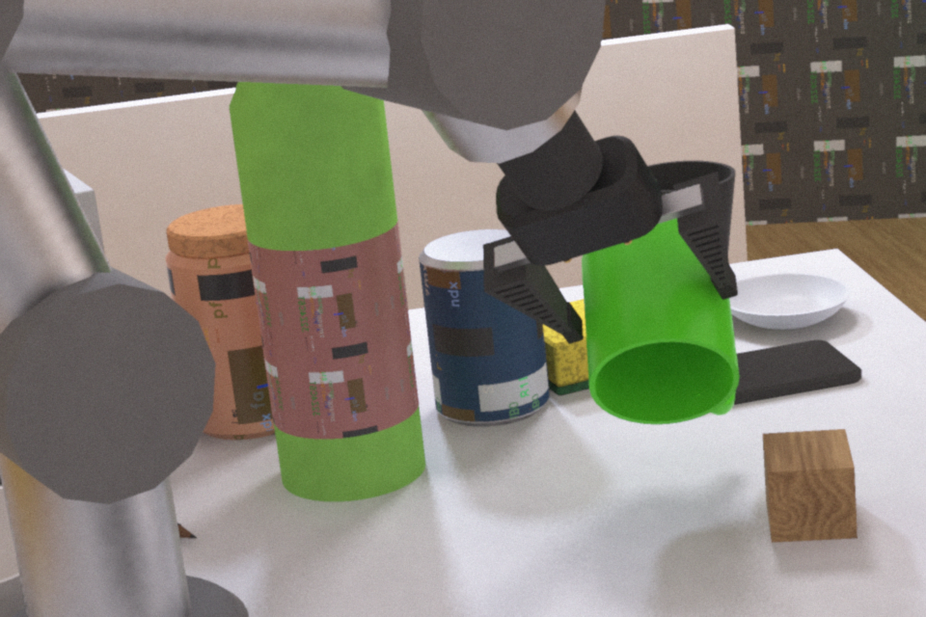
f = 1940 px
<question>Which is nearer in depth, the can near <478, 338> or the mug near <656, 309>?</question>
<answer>The mug</answer>
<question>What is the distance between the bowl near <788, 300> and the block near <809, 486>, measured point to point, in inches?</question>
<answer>14.9 in</answer>
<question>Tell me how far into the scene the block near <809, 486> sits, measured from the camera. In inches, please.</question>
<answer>40.0 in</answer>
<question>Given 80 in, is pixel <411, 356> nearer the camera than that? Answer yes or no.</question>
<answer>Yes</answer>
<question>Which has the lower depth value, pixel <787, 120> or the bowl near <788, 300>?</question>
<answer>The bowl near <788, 300></answer>
